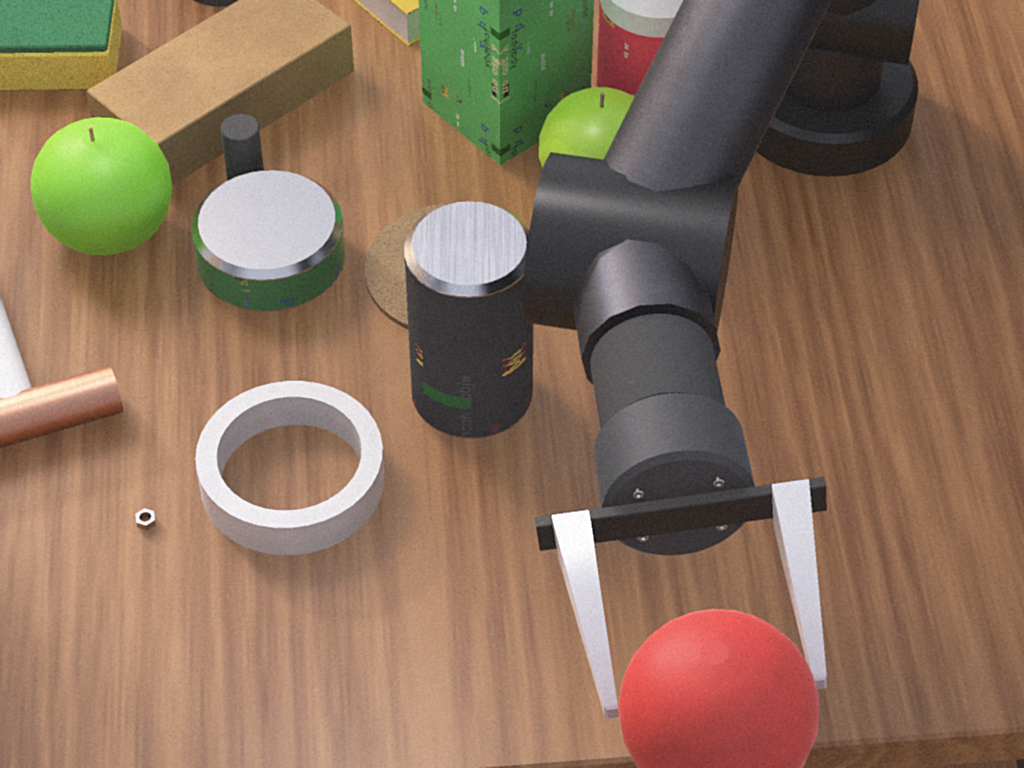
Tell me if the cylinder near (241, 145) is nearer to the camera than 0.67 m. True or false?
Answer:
False
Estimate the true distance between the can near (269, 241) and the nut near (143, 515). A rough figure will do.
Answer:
Around 0.2 m
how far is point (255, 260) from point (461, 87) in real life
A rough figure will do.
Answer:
Around 0.2 m
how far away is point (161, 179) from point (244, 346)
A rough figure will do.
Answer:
Around 0.1 m
